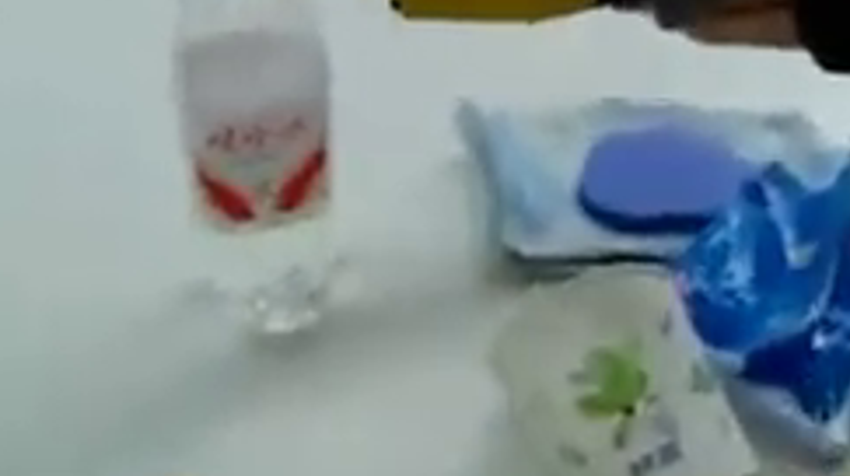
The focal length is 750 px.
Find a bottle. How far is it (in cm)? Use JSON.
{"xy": [250, 33], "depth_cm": 21.5}
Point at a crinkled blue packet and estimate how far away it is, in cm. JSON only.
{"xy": [809, 278], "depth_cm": 29.9}
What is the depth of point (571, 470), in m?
0.22
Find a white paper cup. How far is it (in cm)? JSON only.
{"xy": [620, 411], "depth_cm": 21.4}
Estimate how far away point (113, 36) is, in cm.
47.4
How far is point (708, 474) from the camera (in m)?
0.20
